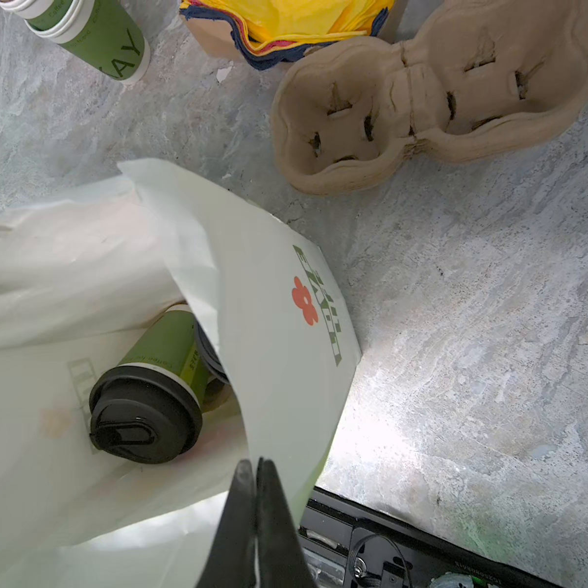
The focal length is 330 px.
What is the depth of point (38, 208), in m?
0.137
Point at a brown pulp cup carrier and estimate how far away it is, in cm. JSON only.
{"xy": [474, 90], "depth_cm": 26.8}
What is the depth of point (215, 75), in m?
0.388
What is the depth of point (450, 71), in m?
0.265
